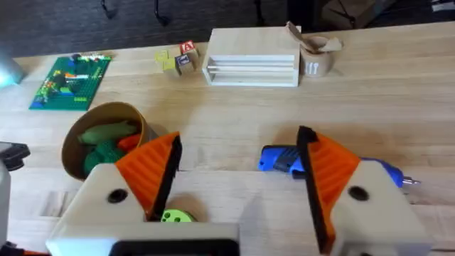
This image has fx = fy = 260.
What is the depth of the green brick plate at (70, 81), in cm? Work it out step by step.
Actual span ~ 12.5 cm
Edges: (48, 72), (94, 94)
Apparent span = sqrt((94 - 48)**2 + (94 - 72)**2) = 51 px
Distance = focal length * actual span / apparent span = 260 * 12.5 / 51 = 63.7 cm
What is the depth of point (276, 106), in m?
0.50
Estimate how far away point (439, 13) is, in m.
1.36
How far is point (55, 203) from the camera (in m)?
0.48
